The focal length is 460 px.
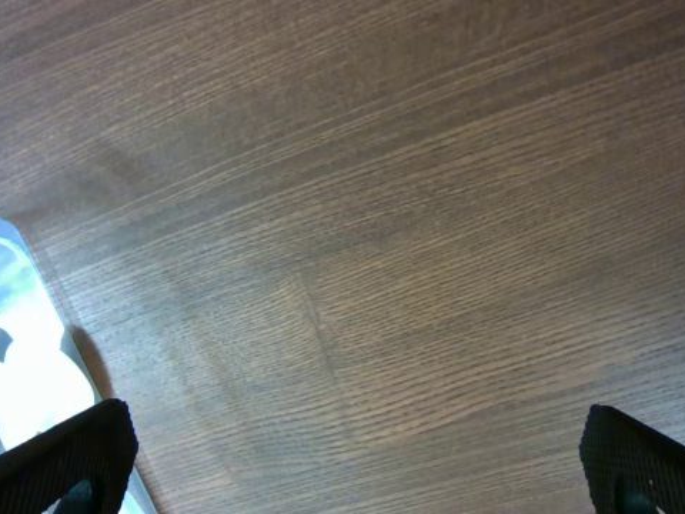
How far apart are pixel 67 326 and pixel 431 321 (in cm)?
21.0

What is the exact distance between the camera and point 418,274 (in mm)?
238

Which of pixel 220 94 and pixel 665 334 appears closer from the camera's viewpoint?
pixel 665 334

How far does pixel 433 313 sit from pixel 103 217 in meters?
0.193

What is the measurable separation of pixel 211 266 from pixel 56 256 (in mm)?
97

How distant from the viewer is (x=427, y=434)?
0.239 m

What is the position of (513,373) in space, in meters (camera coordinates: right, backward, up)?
(0.086, -0.230, -0.059)

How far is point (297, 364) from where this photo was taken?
25.0cm

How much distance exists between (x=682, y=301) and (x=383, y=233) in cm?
14.9

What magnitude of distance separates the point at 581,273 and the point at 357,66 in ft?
0.507

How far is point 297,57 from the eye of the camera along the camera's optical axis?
24.6 cm

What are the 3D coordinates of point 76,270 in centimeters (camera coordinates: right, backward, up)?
(-15.4, -27.2, -0.8)

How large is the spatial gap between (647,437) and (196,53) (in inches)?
10.43

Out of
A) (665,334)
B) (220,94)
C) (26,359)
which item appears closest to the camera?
(665,334)

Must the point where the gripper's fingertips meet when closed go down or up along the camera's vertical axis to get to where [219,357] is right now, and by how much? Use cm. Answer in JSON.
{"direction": "down", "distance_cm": 2.1}

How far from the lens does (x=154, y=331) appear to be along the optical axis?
0.264 m

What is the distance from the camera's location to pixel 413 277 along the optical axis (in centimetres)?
23.8

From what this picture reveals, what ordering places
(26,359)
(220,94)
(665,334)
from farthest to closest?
(26,359), (220,94), (665,334)

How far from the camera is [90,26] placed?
0.267 metres

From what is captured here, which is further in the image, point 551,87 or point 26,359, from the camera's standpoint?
point 26,359

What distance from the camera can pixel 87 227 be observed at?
10.63 inches

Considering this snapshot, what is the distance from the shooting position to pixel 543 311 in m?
0.227

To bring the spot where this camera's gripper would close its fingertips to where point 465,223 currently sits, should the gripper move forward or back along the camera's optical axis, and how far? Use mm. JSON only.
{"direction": "forward", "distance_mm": 138}

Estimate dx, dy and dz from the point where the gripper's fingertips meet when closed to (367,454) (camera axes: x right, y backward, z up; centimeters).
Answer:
(1.1, -15.0, -7.0)

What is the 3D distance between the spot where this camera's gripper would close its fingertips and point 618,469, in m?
0.049

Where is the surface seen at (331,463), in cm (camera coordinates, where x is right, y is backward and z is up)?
(-0.5, -24.8, -11.1)

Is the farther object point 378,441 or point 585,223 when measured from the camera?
point 378,441
